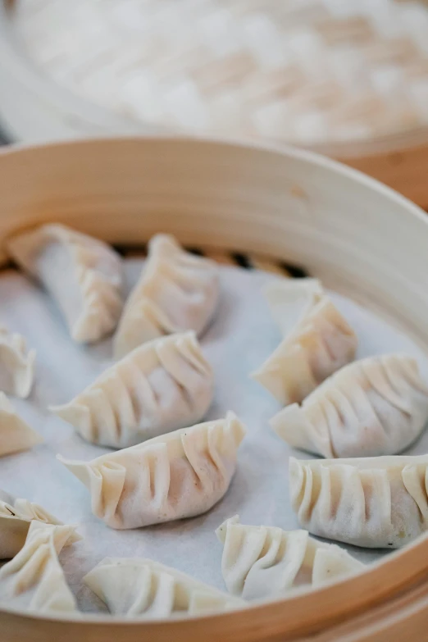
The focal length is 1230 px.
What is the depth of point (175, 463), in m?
0.52
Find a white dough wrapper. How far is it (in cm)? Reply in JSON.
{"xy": [162, 475], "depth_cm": 51.4}
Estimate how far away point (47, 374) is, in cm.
59.1
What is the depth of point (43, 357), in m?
0.60
